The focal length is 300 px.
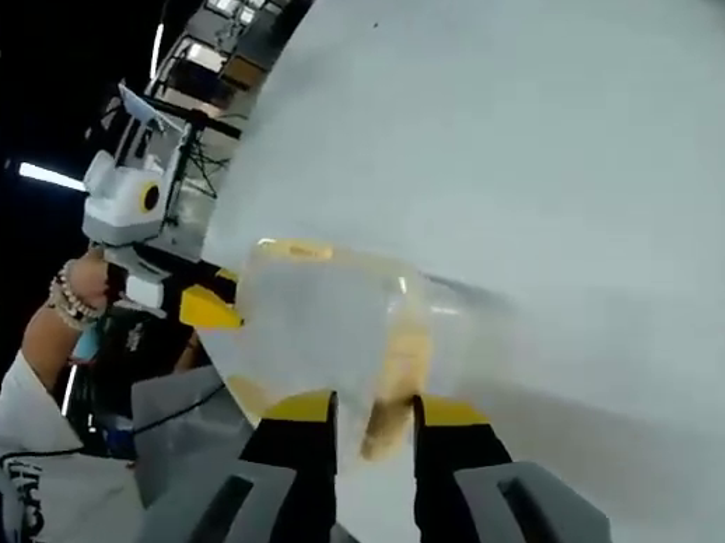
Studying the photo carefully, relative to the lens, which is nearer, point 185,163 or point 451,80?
point 451,80

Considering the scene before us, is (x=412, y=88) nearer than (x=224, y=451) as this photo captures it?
Yes

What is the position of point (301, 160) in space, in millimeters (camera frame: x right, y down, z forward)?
(-81, -147, 368)

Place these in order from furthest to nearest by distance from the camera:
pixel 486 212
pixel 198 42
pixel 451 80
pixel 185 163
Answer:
pixel 198 42 → pixel 185 163 → pixel 451 80 → pixel 486 212

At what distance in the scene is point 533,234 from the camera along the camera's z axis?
0.147 m

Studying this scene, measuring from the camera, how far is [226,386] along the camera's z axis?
43.6 centimetres

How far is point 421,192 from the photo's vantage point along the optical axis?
0.212m

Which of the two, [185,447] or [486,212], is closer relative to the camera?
[486,212]

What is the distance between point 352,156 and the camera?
0.286m

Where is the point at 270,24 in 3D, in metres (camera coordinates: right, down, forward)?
(-1.655, -4.312, 3.663)

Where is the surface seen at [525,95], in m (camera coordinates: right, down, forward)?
(0.114, -0.124, 0.159)

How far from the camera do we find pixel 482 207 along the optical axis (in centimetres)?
17.4

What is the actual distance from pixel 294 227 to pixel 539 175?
0.266 meters

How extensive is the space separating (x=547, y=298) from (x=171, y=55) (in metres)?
6.329

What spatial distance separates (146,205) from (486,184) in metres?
0.267

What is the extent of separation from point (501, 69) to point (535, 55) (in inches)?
1.27

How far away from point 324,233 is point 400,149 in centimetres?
11.1

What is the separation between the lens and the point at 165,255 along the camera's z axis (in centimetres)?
23.2

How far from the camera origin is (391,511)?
16.9 cm

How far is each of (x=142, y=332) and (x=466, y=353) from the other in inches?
43.32

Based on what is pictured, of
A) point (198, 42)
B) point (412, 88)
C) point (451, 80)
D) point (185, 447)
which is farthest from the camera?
point (198, 42)

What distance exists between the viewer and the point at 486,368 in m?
0.152

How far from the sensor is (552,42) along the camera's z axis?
0.142 metres
